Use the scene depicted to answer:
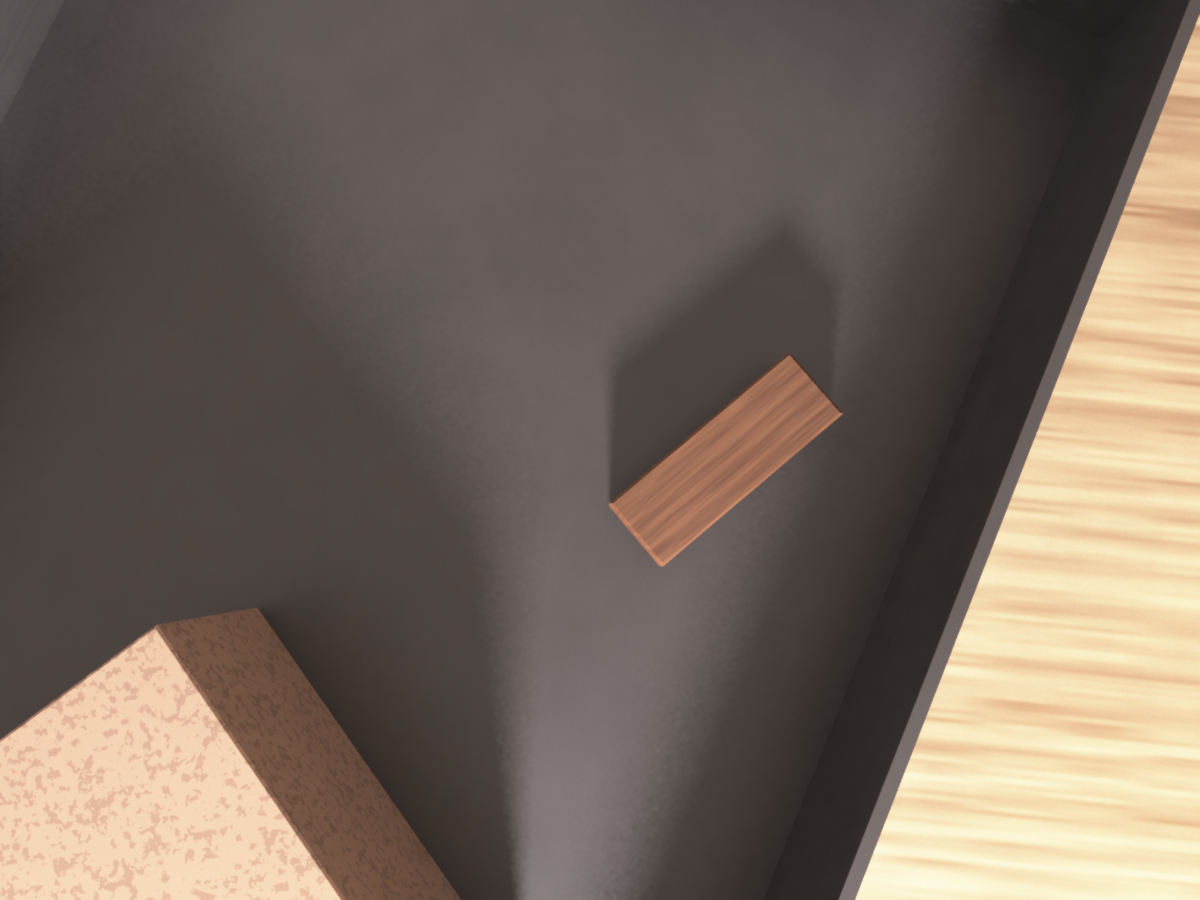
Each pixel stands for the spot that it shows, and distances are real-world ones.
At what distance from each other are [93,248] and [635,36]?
23.0 centimetres

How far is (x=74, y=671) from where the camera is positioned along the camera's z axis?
0.36 m

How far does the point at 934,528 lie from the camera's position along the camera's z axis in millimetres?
334

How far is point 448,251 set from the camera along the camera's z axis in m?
0.37

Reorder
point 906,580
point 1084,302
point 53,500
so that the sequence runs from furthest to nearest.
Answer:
point 53,500
point 906,580
point 1084,302

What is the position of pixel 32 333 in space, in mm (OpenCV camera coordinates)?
(-221, -45, 372)

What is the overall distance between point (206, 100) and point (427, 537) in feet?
0.64

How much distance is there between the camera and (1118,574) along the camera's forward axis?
36.2 centimetres

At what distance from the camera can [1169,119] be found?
379mm

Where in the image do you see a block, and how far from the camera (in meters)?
(725, 459), 0.340 meters

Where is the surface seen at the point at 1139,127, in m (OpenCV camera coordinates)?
(0.171, -0.102, 0.302)

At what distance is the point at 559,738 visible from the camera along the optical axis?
0.35 m

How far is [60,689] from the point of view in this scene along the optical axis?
358mm

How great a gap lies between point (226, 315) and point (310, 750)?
0.17m

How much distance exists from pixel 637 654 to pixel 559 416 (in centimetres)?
9.5

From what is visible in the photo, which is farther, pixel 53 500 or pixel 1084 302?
pixel 53 500

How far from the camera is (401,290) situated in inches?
14.67

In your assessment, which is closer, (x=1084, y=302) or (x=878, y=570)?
(x=1084, y=302)
